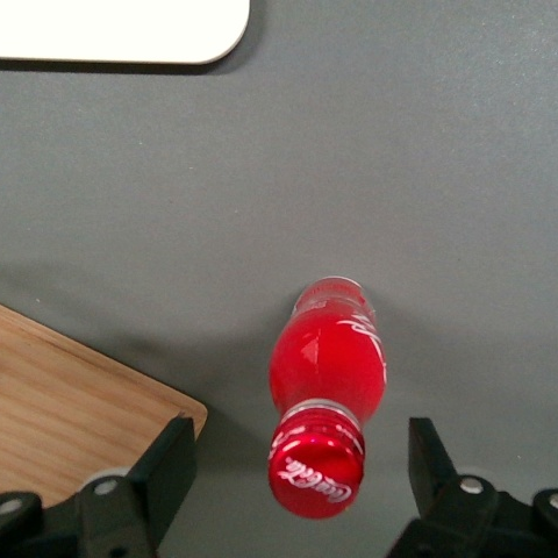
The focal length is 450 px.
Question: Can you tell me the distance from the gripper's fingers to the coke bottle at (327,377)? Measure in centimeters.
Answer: Looks like 2.4 cm.

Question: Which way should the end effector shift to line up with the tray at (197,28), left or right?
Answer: That's left.

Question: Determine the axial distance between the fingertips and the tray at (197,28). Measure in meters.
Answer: About 0.145 m along the axis.

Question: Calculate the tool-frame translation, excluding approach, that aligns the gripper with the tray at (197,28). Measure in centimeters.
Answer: The gripper should go 7.0 cm left and 19.2 cm up.

